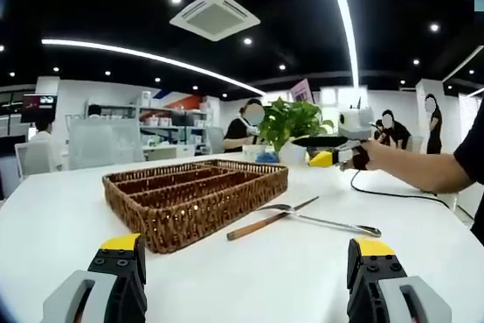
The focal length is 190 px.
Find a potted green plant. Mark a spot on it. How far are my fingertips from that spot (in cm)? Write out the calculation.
Where the fingertips would meet: at (243, 220), depth: about 12.4 cm
Potted green plant: at (287, 122), depth: about 78.2 cm
Forward = object depth - fingertip depth = 78.2 - 12.4 = 65.8 cm
Right of the fingertips: about 17.7 cm
Down from the fingertips: about -16.6 cm
Total distance = sqrt(forward^2 + right^2 + down^2) = sqrt(65.8^2 + 17.7^2 + (-16.6)^2) = 70.1 cm
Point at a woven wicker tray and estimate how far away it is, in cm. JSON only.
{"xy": [183, 196], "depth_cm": 27.8}
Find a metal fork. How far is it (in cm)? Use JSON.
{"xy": [367, 229], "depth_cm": 18.2}
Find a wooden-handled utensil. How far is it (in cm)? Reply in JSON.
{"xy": [247, 229], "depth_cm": 21.1}
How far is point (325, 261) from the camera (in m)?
0.140
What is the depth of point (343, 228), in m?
0.207
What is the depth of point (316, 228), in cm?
21.4
